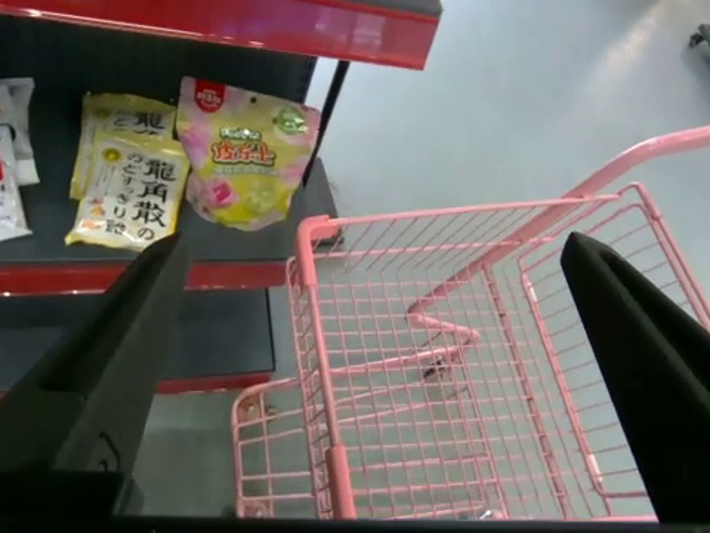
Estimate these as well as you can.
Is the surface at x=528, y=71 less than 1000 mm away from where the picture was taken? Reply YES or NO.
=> NO.
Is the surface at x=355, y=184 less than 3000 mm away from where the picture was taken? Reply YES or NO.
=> YES.
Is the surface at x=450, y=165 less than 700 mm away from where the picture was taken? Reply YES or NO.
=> NO.
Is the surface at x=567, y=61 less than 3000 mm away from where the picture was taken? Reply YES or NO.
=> YES.
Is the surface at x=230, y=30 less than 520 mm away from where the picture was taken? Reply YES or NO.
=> YES.
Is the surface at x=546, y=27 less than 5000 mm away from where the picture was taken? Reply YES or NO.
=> YES.
